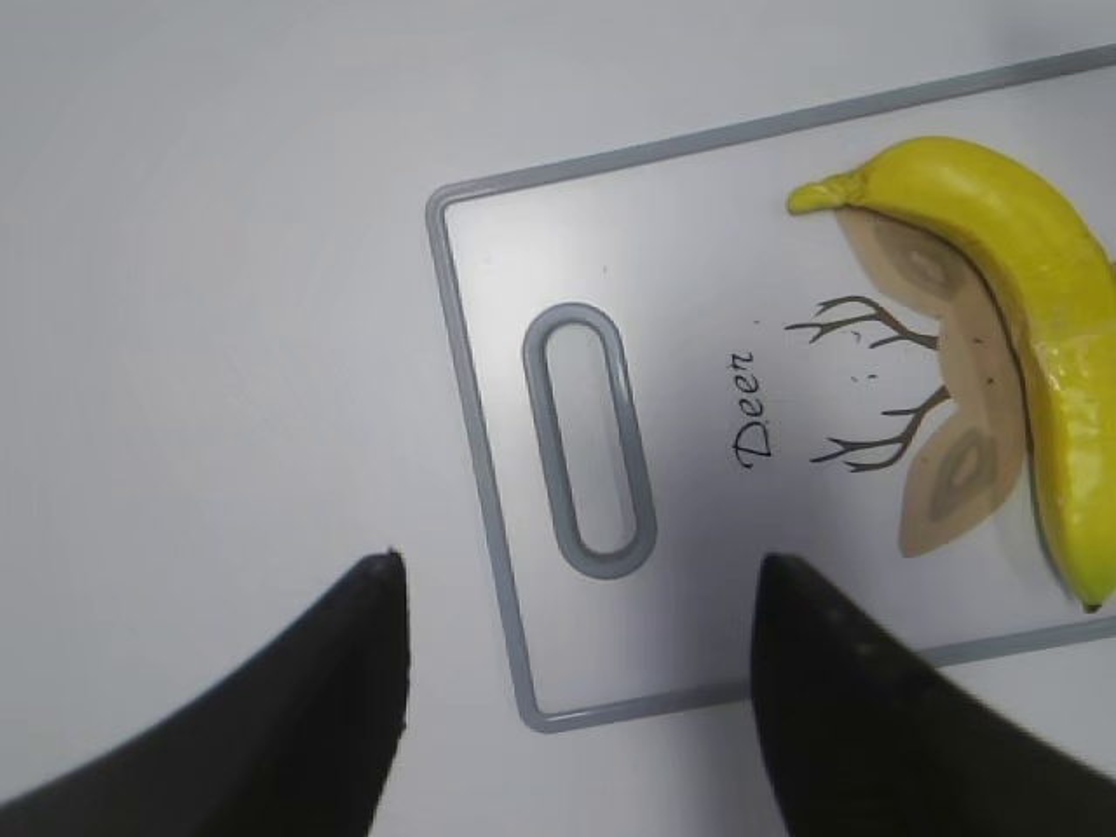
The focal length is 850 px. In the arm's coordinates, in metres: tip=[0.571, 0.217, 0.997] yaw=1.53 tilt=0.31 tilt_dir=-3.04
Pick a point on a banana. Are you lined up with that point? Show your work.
Banana: at (959, 190)
Spot straight below the gripper: (594, 442)
Offset right in the picture ~ 0.127 m
Offset up in the picture ~ 0.094 m
Picture right, in the arm's axes = (cos(yaw), sin(yaw)) = (cos(1.53), sin(1.53)) = (0.041, 0.999)
Picture up, in the arm's axes = (-sin(yaw), cos(yaw)) = (-0.999, 0.041)
Move = offset right * picture right + offset up * picture up = 0.127 * (0.041, 0.999) + 0.094 * (-0.999, 0.041) = (-0.089, 0.131) m
New position = tip + move = (0.571, 0.217) + (-0.089, 0.131) = (0.482, 0.348) m
Distance to move = sqrt((-0.089)**2 + 0.131**2) = 0.158 m
Lined up (within 0.02 m)? 0.158 >= 0.02, so no
